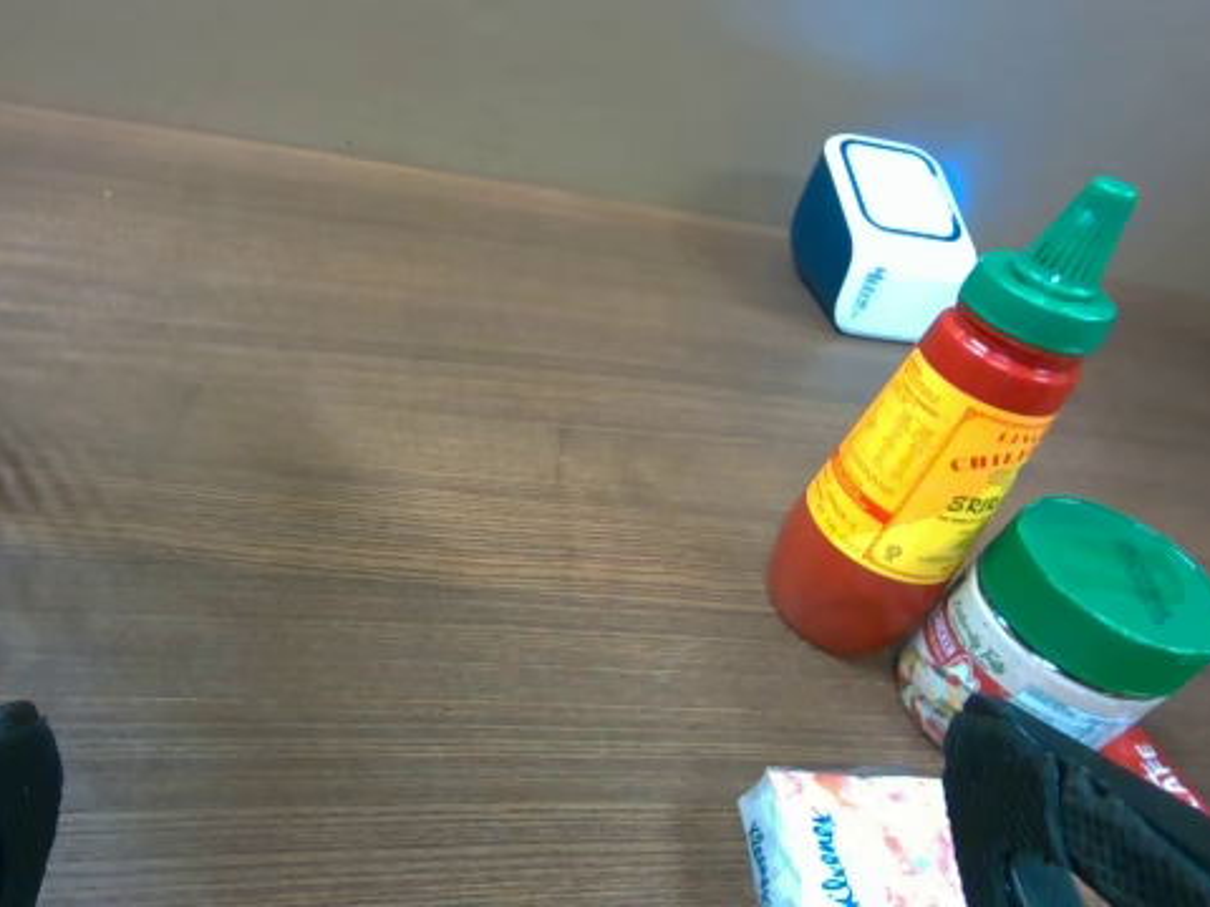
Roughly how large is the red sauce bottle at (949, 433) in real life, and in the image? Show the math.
True size ~ 18.1 cm
Endpoints: (804, 638), (1125, 185)
Apparent size = sqrt((1125 - 804)**2 + (638 - 185)**2) = 555 px
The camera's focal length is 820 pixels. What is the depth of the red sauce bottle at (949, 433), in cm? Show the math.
Depth = focal length * true size / apparent size = 820 * 18.1 / 555 = 26.7 cm
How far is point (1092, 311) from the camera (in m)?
0.233
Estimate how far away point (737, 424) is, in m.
0.424
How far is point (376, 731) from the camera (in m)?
0.260
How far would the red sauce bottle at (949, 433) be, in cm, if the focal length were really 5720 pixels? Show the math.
Depth = focal length * true size / apparent size = 5720 * 18.1 / 555 = 186.5 cm
